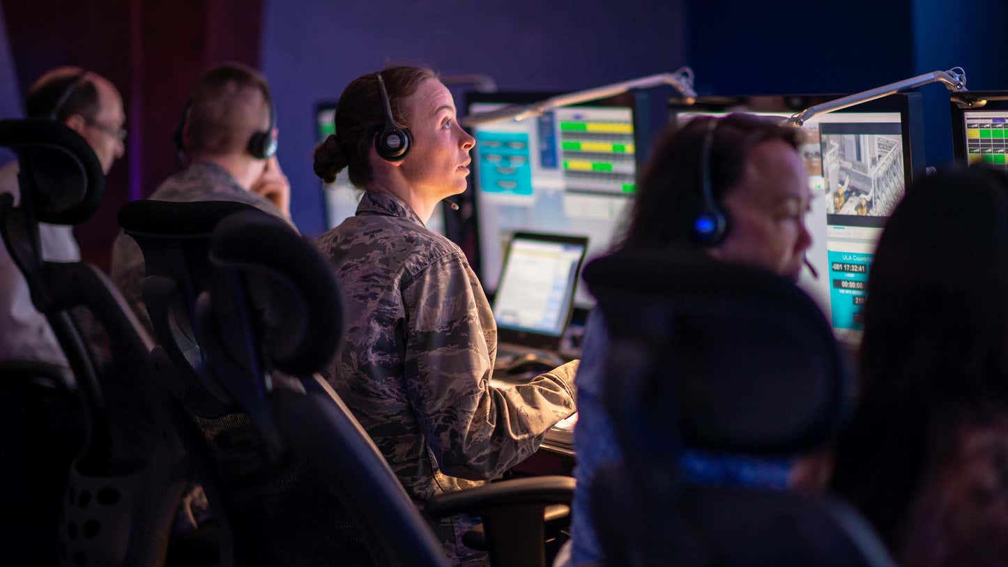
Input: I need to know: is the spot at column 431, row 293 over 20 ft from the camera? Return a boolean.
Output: False
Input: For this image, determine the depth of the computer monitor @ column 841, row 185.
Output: 9.1 ft.
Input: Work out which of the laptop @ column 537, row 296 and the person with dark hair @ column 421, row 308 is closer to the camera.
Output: The person with dark hair.
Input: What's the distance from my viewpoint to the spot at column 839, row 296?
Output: 9.3 ft.
